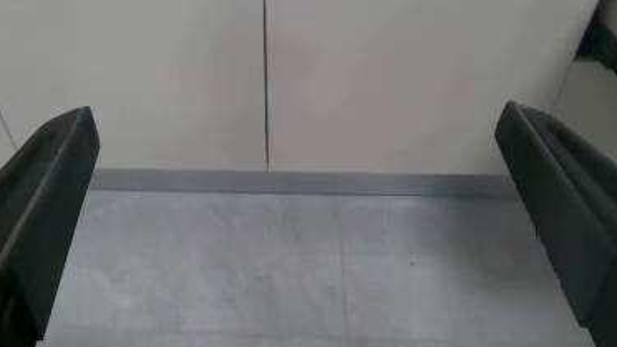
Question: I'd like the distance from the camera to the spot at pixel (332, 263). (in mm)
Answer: Looks like 941 mm.

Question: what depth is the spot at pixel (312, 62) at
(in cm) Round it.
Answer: Roughly 76 cm from the viewpoint.

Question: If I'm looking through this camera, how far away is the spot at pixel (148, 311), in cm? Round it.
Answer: That's 86 cm.

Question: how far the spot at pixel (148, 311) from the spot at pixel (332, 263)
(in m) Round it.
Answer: About 0.32 m apart.

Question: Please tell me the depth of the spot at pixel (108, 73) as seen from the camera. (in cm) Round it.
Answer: I'd say 75 cm.

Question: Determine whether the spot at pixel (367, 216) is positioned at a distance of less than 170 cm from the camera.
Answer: Yes

